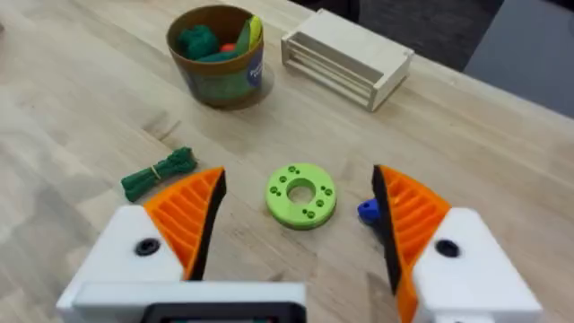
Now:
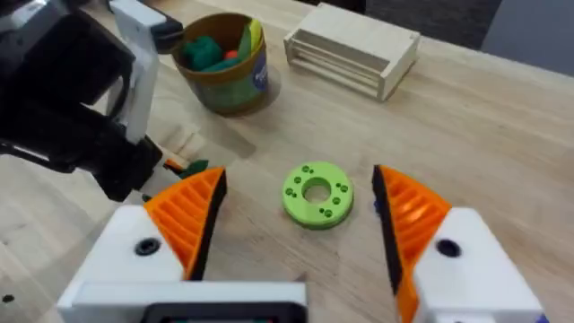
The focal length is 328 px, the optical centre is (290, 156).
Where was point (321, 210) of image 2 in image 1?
[304, 211]
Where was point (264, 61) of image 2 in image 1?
[260, 58]
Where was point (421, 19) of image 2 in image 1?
[410, 38]
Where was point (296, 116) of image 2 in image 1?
[286, 116]
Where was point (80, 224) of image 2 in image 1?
[50, 203]
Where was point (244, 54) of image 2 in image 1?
[241, 48]
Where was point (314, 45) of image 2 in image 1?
[310, 49]
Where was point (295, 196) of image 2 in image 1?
[279, 194]
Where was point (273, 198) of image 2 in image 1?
[257, 195]
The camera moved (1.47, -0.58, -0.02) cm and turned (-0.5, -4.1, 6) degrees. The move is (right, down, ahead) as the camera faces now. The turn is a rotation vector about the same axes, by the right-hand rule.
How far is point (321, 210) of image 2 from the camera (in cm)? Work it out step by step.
Same point in image 1: (304, 211)
Lens distortion: small
Corrected for the turn = (304, 211) rotated by (0.5, 4.1, -6) degrees = (333, 205)
Disparity in x = 333 − 321 = 12 px
Pixels from centre = 333 − 290 = 43 px
Depth = (focal length × move right − pixels from centre × move ahead) ÷ disparity = (328 × 1.47 − 43 × (-0.02)) ÷ 12 = (482.16 − (-0.86)) ÷ 12 = 483.02 ÷ 12 = 40.3 cm
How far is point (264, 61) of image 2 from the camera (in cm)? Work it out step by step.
Same point in image 1: (260, 58)
Lens distortion: small
Corrected for the turn = (260, 58) rotated by (0.5, 4.1, -6) degrees = (273, 58)
Disparity in x = 273 − 264 = 9 px, too small to triangulate
Depth ≈ 48.8 cm
